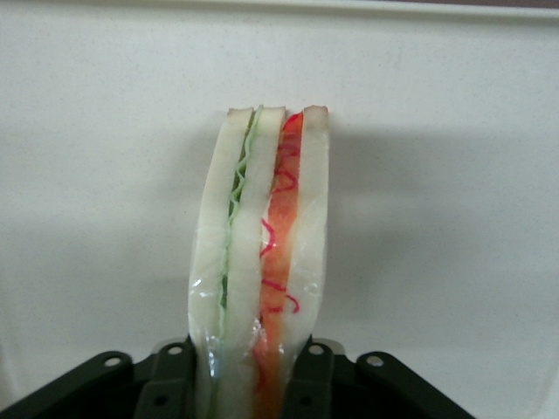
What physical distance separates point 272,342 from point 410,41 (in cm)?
14.6

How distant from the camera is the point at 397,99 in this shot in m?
0.167

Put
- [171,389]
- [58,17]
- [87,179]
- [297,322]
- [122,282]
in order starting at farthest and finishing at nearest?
[122,282] > [87,179] > [58,17] > [297,322] > [171,389]

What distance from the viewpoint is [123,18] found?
5.99 inches

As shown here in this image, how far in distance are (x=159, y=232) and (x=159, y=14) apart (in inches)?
4.23

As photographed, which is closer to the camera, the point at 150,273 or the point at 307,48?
the point at 307,48

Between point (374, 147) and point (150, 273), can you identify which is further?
point (150, 273)

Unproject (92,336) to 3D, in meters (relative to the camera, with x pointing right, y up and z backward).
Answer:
(-0.119, -0.077, -0.211)

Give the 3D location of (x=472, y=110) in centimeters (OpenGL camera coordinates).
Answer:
(9.5, 5.2, -16.9)

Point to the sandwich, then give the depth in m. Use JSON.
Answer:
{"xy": [262, 253], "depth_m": 0.119}

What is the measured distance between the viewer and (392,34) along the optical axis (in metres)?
0.157

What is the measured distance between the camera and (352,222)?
18.8cm

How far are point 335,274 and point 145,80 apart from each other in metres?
0.144

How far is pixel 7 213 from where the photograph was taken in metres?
0.182

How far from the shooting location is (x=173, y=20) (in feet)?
0.501

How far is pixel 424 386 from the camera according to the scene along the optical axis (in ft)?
0.318

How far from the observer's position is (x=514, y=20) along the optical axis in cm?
15.6

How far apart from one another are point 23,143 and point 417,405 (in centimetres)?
20.4
